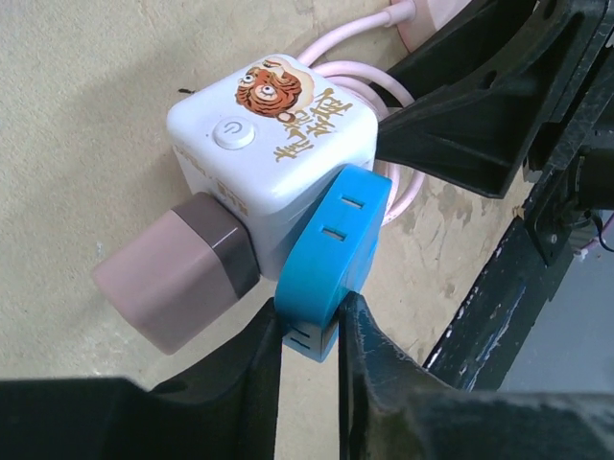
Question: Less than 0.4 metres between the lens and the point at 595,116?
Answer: yes

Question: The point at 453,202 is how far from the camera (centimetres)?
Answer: 31.4

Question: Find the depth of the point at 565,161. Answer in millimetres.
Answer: 183

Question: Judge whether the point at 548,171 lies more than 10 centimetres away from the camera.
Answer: yes

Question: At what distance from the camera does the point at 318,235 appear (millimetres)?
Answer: 121

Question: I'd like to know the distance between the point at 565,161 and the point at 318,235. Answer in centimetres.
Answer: 13.7

